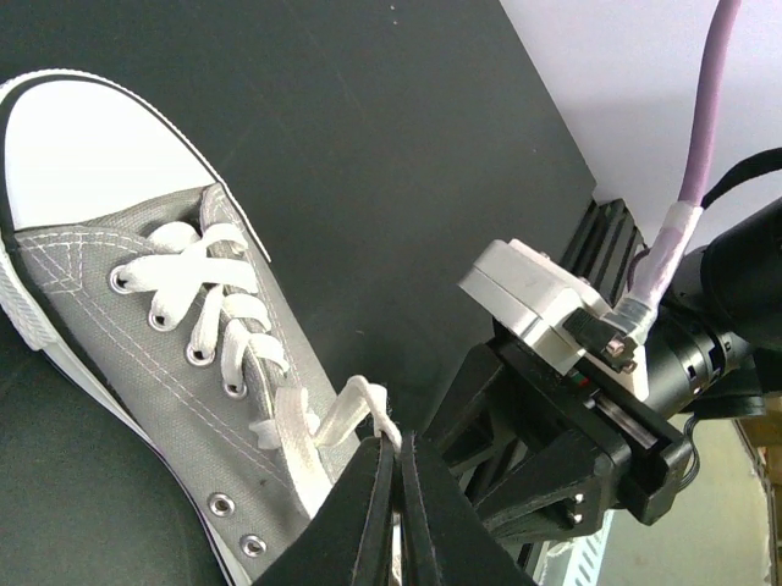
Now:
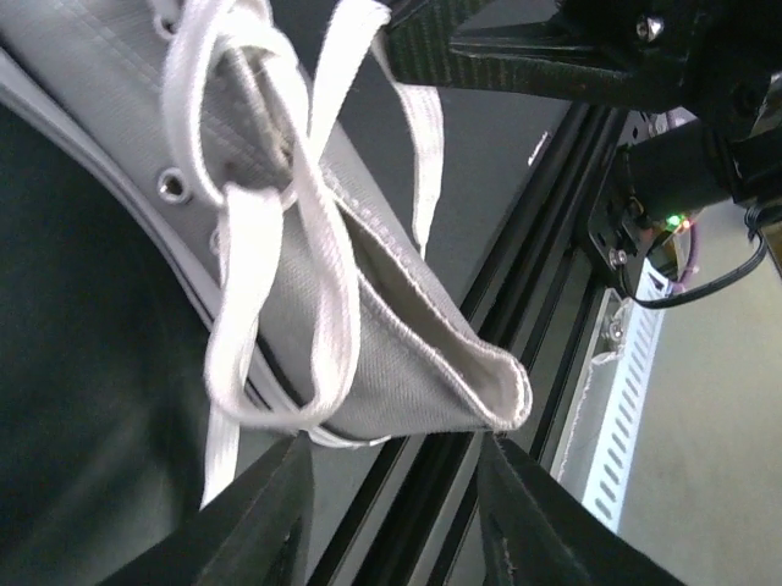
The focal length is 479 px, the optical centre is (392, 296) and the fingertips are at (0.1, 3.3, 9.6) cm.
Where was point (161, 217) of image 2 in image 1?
[208, 519]
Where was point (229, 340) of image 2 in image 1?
out of view
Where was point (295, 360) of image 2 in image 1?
out of view
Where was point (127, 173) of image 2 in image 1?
[186, 488]
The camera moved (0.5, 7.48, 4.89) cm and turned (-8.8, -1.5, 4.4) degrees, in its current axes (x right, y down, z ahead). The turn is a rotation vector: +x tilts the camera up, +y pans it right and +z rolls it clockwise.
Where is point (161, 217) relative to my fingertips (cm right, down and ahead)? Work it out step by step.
Same point in image 1: (208, 519)
Lens distortion: small
Without the rotation = (208, 519) rotated by (8.8, 1.5, -4.4) degrees = (246, 445)
Parallax in y = 445 - 217 = 228 px
Pixels from centre = 445 - 296 = 149 px
Depth = (focal length · move down - pixels from centre · move ahead) / parallax = (479 · 7.48 - 149 · 4.89) / 228 = (3582.92 - 728.61) / 228 = 2854.31 / 228 = 12.5 cm
Right of the camera = (x - centre x) · depth / focal length = (161 - 392) · 12.5 / 479 = -6.0 cm
Down from the camera = (y - centre y) · depth / focal length = (217 - 296) · 12.5 / 479 = -2.1 cm
Offset = (right, down, depth) - fingertips = (-6.0, -2.1, 12.5) - (0.1, 3.3, 9.6) = (-6.1, -5.4, 2.9) cm
Between the fingers? no
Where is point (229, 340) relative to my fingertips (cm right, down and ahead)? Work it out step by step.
Same point in image 1: out of view, so can't triangulate
Depth by eye ≈ 10.2 cm
Right of the camera = (x - centre x) · depth / focal length = (229 - 392) · 10.2 / 479 = -3.5 cm
Down from the camera = (y - centre y) · depth / focal length = (340 - 296) · 10.2 / 479 = 0.9 cm
Offset = (right, down, depth) - fingertips = (-3.5, 0.9, 10.2) - (0.1, 3.3, 9.6) = (-3.6, -2.4, 0.6) cm
Between the fingers? no
